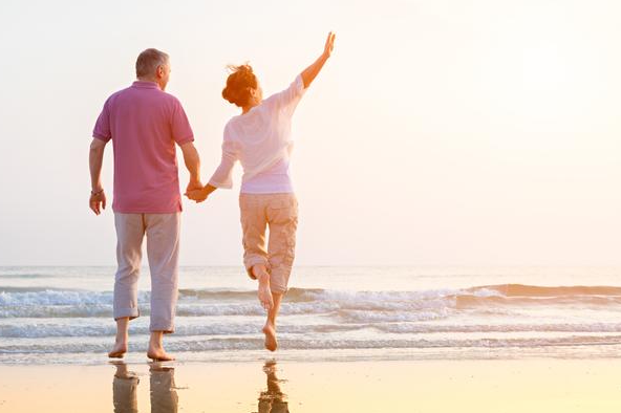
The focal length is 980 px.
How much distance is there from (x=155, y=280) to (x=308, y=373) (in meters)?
1.17

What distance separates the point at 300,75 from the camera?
6591mm

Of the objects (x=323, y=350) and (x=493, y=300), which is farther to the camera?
(x=493, y=300)

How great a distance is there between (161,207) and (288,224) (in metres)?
0.94

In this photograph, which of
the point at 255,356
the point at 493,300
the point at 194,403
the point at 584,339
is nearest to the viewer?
the point at 194,403

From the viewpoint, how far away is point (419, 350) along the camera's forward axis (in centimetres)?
820

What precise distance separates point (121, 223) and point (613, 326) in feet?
22.5

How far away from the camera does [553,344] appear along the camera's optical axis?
346 inches

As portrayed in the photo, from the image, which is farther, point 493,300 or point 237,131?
point 493,300

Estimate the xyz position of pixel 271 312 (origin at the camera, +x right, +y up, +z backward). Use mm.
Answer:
(-278, -754, -6914)

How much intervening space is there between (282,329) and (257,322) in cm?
62

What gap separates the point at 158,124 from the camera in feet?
20.6

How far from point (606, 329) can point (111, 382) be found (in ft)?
23.2

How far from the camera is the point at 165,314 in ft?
21.1

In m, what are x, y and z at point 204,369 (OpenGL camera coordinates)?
(-0.70, -1.07, -6.43)

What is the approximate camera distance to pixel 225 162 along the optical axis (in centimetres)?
676

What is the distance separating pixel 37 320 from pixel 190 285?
620 inches

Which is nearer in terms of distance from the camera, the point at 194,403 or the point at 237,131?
the point at 194,403

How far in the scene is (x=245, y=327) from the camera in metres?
10.9

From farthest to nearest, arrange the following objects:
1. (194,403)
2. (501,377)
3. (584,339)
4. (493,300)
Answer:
(493,300) > (584,339) > (501,377) > (194,403)

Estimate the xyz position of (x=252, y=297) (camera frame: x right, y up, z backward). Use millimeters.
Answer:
(-1118, -1743, -18775)

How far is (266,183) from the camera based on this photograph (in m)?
6.71

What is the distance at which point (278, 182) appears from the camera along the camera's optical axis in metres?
6.71
